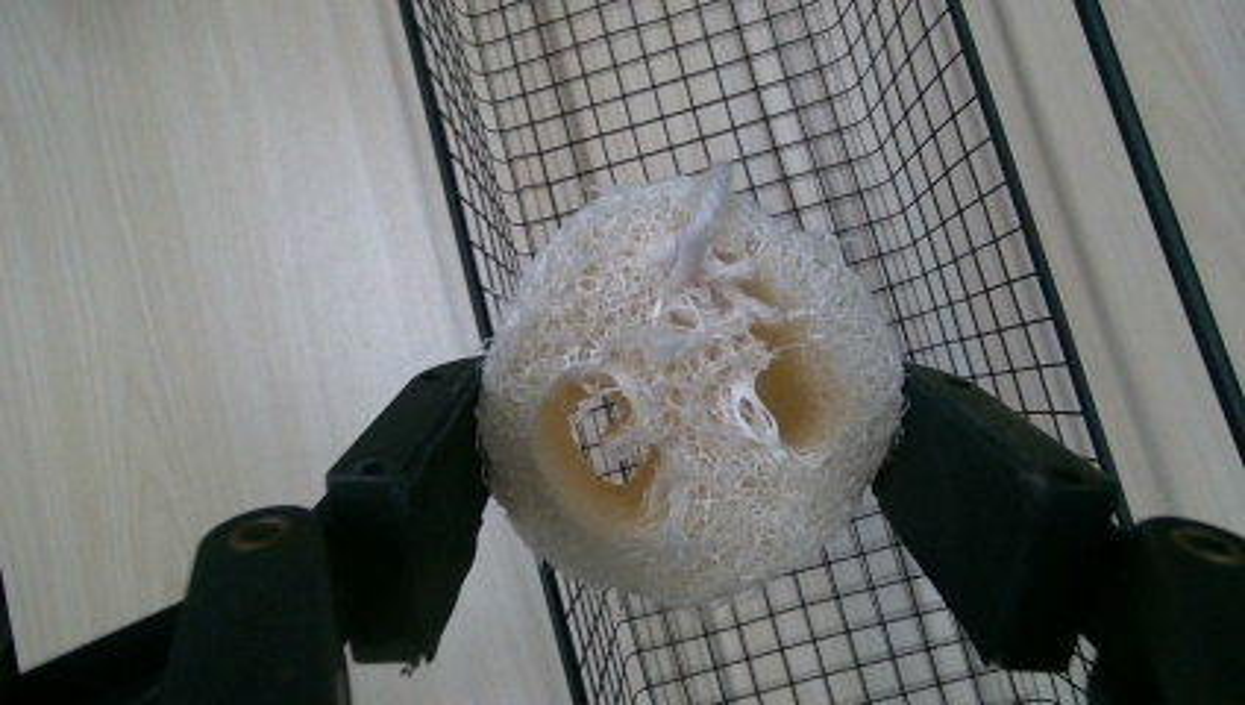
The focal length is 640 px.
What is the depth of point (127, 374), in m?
0.265
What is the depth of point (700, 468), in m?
0.080
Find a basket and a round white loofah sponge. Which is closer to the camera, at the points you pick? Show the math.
Basket: at (814, 92), depth ≈ 25.0 cm
Round white loofah sponge: at (694, 318), depth ≈ 8.0 cm
Comparison: 8.0 < 25.0
Closer: round white loofah sponge
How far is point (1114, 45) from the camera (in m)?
0.241
